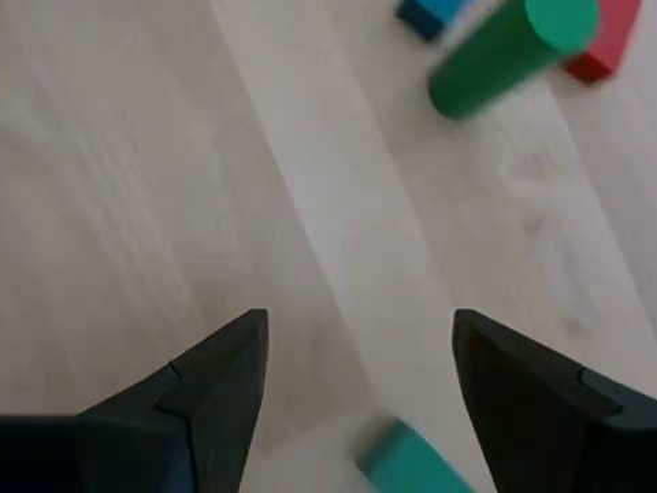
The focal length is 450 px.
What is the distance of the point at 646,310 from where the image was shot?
0.216 meters

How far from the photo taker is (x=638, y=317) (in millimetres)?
214

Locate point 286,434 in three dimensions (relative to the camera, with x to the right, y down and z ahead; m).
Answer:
(-0.015, 0.069, 0.163)

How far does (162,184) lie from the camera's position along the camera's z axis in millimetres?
162

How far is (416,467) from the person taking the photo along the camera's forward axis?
0.162m

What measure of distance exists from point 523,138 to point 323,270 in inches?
4.57

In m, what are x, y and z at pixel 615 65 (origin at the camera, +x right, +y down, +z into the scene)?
(0.136, -0.086, 0.211)

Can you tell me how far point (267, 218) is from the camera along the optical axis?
0.171 meters

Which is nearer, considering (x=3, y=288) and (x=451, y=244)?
(x=3, y=288)

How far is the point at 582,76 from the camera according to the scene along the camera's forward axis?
8.61 inches

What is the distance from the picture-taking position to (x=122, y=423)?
1.73 inches

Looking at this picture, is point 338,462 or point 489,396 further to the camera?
point 338,462

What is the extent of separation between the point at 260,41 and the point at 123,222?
90mm

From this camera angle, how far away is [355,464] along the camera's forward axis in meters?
0.168

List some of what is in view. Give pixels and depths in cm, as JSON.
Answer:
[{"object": "green cylinder", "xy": [509, 55], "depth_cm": 15.1}]

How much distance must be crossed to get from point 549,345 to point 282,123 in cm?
15.1

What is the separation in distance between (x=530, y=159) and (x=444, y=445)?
13.3cm

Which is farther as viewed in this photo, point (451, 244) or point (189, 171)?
point (451, 244)
